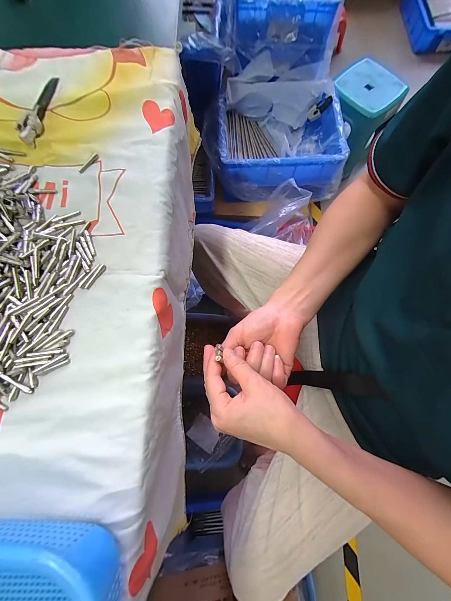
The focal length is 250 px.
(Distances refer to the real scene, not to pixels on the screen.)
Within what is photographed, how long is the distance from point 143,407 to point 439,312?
241 mm

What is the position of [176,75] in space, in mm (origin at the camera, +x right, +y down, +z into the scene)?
(-63, -289, 324)

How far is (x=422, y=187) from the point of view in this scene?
0.701 ft

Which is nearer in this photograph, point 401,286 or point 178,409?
point 401,286

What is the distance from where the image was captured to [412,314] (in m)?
0.204

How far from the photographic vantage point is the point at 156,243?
263mm

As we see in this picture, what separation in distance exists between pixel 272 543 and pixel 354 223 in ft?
1.609

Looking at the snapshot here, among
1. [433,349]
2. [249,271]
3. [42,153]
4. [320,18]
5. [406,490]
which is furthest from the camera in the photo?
[320,18]

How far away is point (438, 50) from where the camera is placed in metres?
1.279

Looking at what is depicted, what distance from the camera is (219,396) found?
23.4cm

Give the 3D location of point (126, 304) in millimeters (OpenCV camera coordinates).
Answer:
(-95, 4, 243)

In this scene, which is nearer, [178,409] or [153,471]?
[153,471]

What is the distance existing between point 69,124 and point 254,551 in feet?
2.192

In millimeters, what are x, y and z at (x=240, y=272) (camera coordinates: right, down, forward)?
(30, -56, 506)

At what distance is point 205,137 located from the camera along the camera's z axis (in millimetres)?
864

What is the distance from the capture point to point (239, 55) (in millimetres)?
828

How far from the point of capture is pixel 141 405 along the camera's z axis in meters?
0.222

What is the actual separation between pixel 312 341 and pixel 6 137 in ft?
1.587

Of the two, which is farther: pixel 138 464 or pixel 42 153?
pixel 42 153

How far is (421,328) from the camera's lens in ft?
0.632

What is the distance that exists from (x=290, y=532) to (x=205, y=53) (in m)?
1.205

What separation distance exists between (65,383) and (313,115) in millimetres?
1129

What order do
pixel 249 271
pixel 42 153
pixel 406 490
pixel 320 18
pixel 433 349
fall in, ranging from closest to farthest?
pixel 433 349, pixel 406 490, pixel 42 153, pixel 249 271, pixel 320 18
